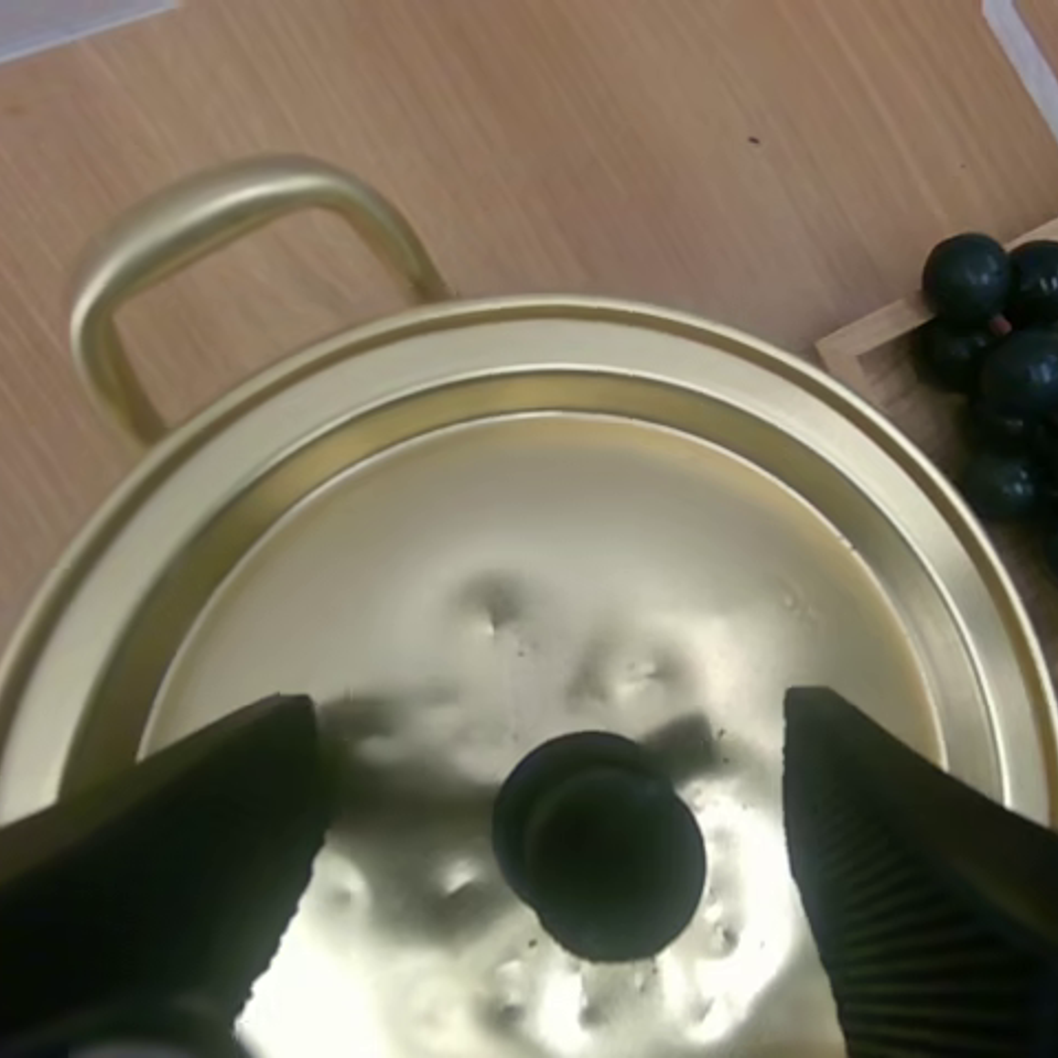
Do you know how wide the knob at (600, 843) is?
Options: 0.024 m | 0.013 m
0.024 m
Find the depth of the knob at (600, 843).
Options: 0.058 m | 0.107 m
0.107 m
